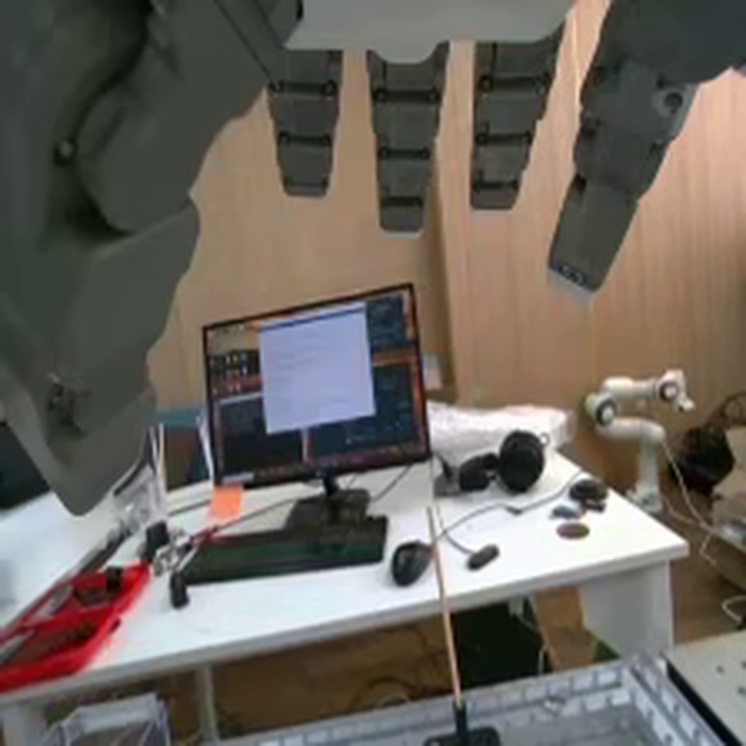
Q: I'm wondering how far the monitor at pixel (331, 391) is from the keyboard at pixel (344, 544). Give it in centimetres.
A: 29.1 centimeters.
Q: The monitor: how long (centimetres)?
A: 53.6 centimeters.
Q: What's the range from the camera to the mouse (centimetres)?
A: 80.2 centimeters.
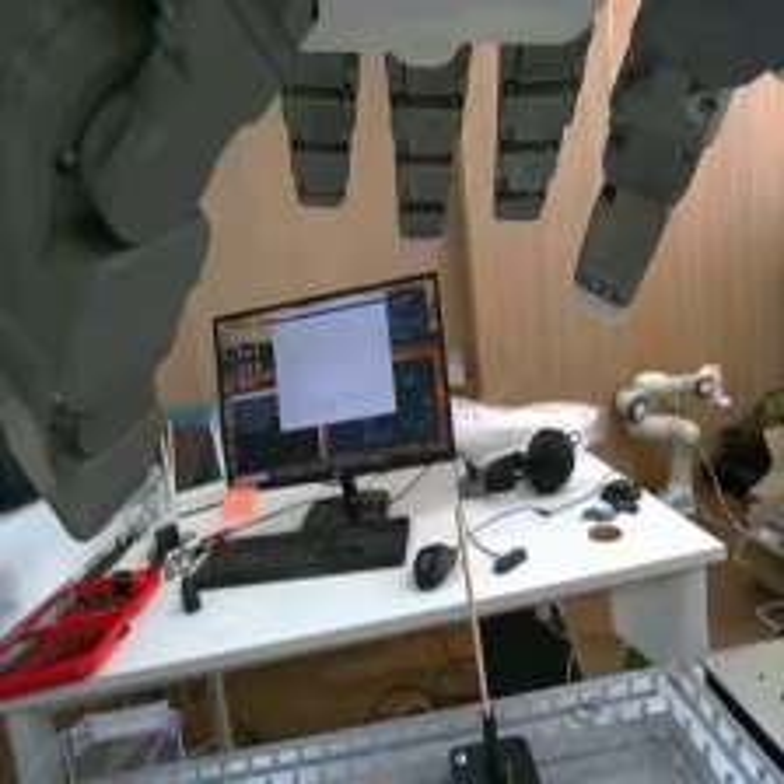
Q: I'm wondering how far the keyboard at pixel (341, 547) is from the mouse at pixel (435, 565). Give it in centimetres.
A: 22.9 centimeters.
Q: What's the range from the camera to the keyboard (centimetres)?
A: 94.8 centimeters.
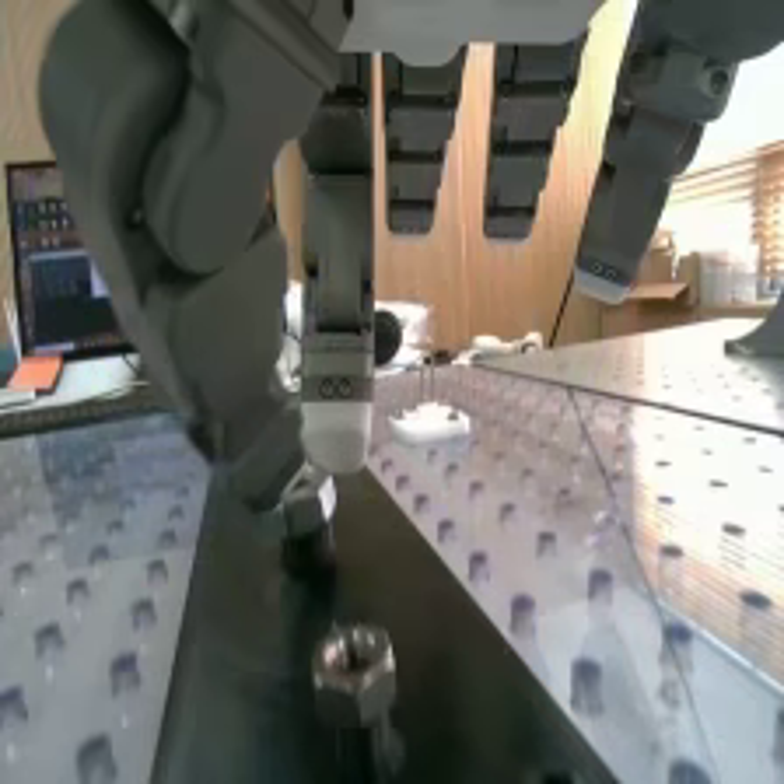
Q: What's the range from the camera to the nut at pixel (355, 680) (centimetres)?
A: 7.3 centimeters.
